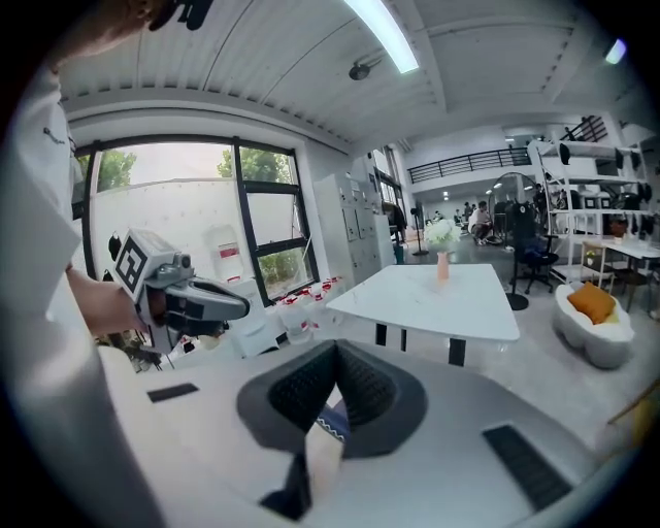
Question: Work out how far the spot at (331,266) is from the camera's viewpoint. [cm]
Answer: The camera is separated from the spot at (331,266) by 224.5 cm.

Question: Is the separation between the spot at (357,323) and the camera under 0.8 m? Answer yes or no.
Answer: no

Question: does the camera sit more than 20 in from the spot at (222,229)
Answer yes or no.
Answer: yes

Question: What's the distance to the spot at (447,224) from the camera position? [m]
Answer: The spot at (447,224) has a depth from the camera of 0.591 m.

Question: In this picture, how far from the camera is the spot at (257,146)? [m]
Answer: The camera sees the spot at (257,146) at a depth of 1.725 m.

